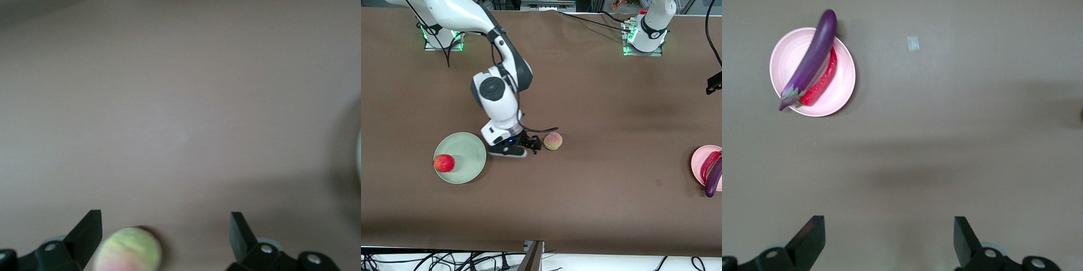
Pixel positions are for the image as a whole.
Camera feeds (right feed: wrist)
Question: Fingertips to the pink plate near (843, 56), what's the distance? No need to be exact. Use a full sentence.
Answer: The distance from the fingertips to the pink plate near (843, 56) is 447mm.

